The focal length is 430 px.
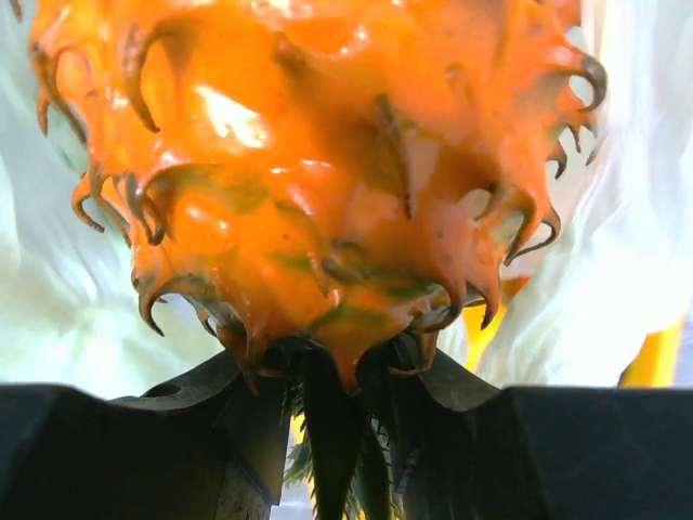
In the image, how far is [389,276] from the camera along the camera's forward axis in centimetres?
7.8

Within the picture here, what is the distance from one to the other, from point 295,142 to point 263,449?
0.068 meters

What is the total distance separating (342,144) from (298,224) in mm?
15

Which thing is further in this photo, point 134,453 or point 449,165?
point 449,165

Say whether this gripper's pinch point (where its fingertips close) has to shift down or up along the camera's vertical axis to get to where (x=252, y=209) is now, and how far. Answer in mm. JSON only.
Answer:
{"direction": "up", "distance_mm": 26}

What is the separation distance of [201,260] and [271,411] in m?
0.046

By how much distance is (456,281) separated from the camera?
0.084 meters

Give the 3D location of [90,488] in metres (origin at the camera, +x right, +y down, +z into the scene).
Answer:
(-0.025, 0.022, 0.041)

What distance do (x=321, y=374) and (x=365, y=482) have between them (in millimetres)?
32

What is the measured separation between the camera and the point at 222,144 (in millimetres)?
68

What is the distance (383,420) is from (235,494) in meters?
0.037

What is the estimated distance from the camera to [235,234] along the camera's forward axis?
0.237ft

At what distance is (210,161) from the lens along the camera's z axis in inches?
2.68

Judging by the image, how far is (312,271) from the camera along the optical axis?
0.242 feet

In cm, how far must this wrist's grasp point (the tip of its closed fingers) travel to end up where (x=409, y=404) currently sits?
7.1

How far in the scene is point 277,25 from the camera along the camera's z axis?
65mm

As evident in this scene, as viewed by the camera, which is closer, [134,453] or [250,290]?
[134,453]

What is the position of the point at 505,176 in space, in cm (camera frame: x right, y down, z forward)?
(2.8, -1.5, 7.8)

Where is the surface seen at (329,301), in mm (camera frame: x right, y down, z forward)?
(-4, 8, 76)

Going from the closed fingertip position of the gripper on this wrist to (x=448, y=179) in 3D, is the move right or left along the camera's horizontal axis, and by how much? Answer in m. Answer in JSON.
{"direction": "right", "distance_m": 0.022}

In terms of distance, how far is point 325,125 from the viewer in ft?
0.226

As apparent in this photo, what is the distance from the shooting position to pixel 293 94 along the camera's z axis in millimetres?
67

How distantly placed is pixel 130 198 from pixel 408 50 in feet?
0.167

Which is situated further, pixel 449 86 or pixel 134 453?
pixel 449 86

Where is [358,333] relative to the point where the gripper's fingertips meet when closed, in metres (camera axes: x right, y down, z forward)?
(0.006, -0.004, -0.069)
